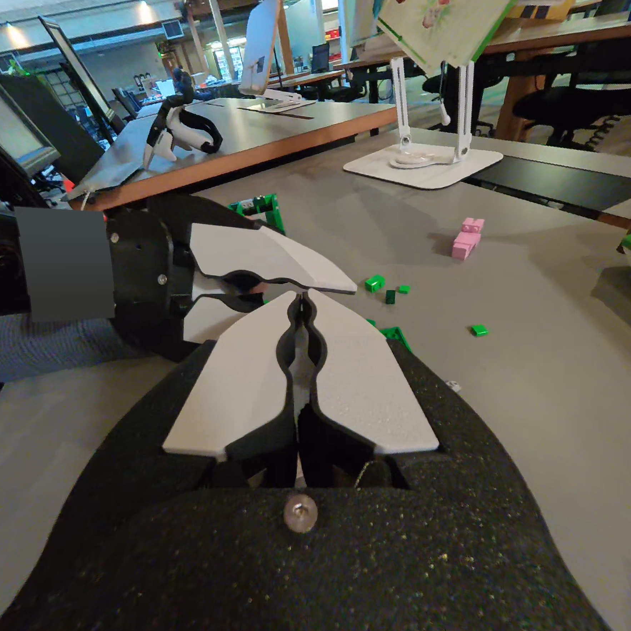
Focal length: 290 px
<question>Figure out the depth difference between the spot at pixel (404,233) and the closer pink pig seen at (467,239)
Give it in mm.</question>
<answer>approx. 58 mm</answer>
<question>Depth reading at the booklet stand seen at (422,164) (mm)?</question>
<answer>approx. 475 mm</answer>
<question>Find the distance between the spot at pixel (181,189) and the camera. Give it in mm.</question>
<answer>approx. 624 mm</answer>
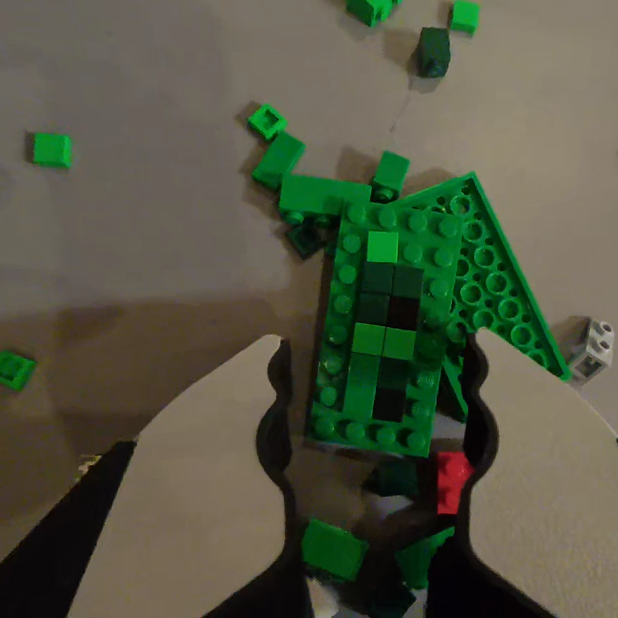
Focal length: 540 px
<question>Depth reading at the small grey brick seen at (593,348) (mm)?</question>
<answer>approx. 139 mm</answer>
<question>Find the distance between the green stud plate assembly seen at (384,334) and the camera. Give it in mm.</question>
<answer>approx. 138 mm</answer>
